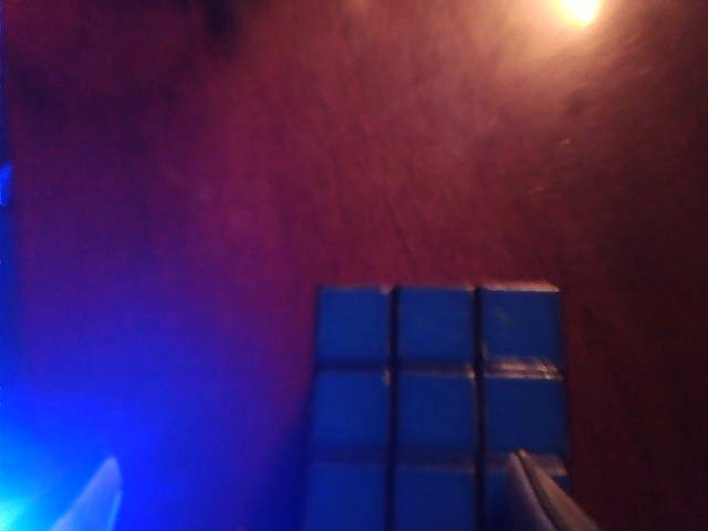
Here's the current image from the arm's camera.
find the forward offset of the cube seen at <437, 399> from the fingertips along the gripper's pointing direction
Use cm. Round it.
2 cm
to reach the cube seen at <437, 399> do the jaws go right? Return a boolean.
true
